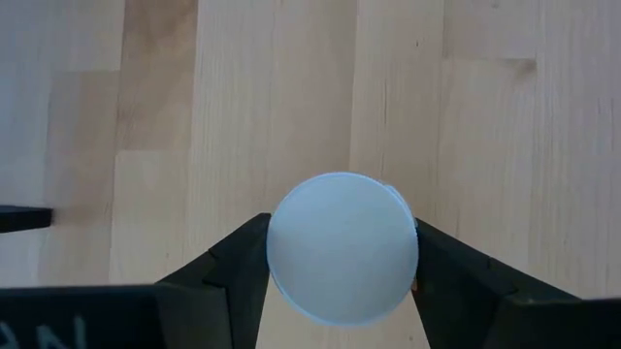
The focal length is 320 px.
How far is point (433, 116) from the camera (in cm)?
16.7
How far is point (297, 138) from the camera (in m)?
0.175
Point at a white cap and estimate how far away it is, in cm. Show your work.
Pixel: (343, 242)
Endpoints: (342, 173), (342, 324)
Size in pixels = 324 - 173 = 151 px
Physical size ≈ 4.3 cm
Distance = focal length * physical size / size in pixels = 320 * 4.3 / 151 = 9.1 cm
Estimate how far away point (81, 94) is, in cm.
19.2
